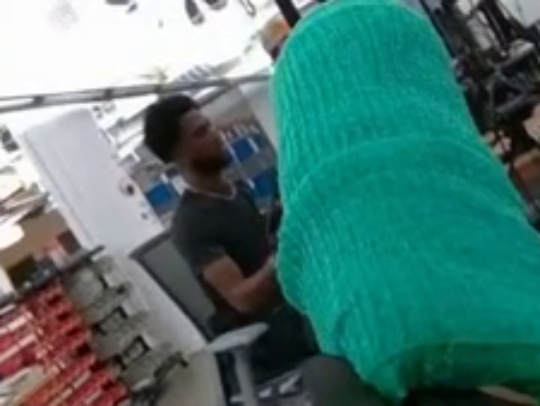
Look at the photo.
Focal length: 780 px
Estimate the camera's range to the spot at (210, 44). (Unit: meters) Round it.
About 5.14 m.
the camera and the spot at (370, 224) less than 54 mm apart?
No
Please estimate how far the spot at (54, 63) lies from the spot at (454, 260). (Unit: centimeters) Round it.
About 512 cm apart.
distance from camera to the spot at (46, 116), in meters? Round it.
Roughly 5.08 m from the viewpoint.
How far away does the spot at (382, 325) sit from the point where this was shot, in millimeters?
93 mm, roughly.
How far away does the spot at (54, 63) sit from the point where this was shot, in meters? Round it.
Close to 4.96 m.
